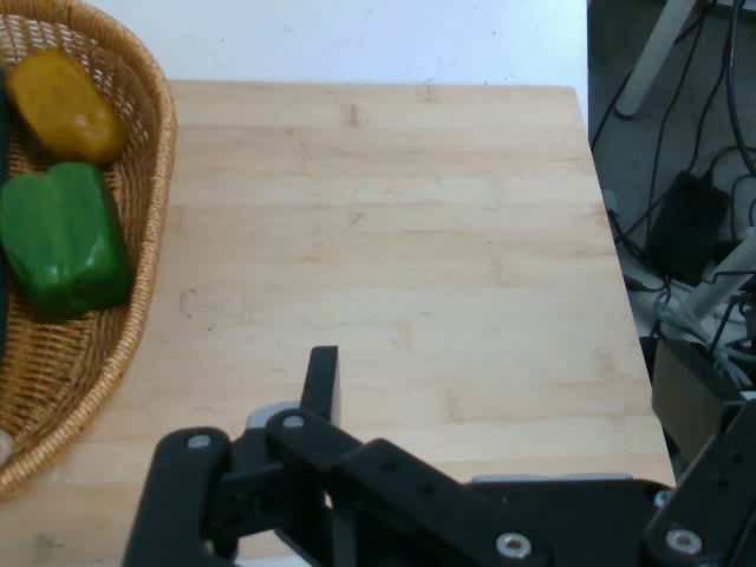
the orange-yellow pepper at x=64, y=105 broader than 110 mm No
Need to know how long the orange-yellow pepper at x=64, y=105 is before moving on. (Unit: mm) 88 mm
